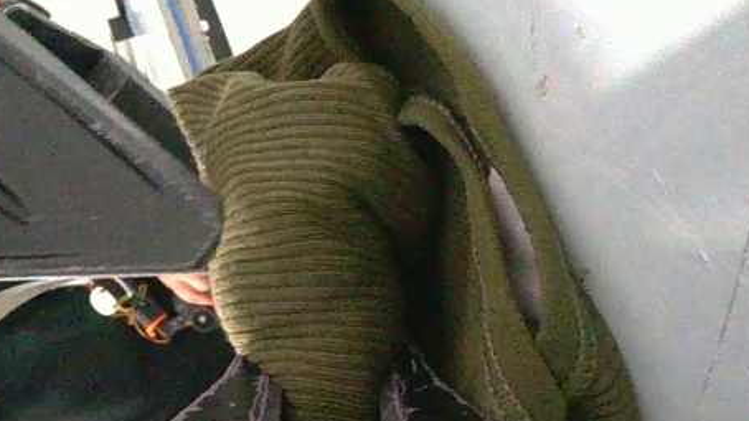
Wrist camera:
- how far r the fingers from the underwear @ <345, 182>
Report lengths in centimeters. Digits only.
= 5.0
